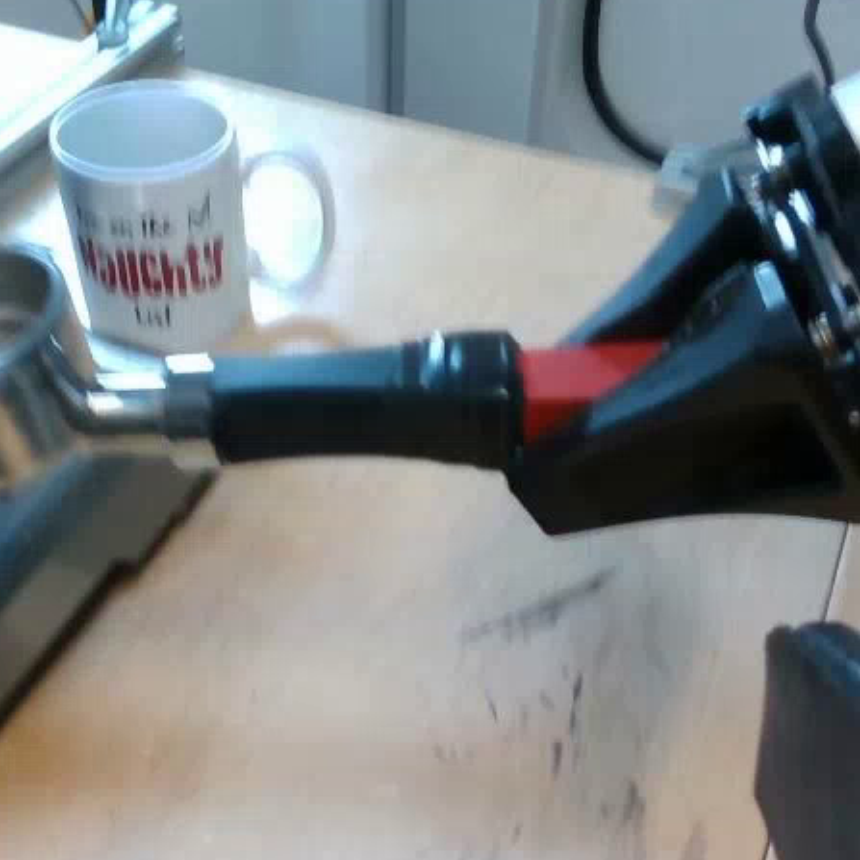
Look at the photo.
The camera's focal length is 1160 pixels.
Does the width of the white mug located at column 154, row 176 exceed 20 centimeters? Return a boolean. false
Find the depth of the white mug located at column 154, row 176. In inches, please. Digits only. 19.2
